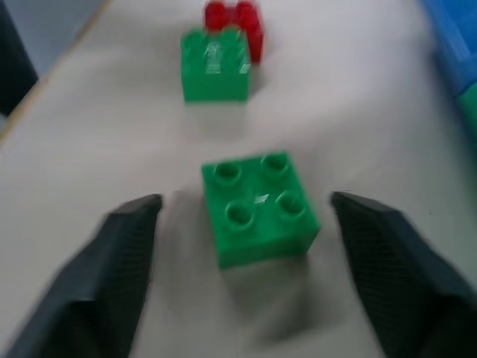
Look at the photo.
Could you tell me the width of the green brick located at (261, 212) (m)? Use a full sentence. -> Width-wise, the green brick located at (261, 212) comes in at 0.031 metres.
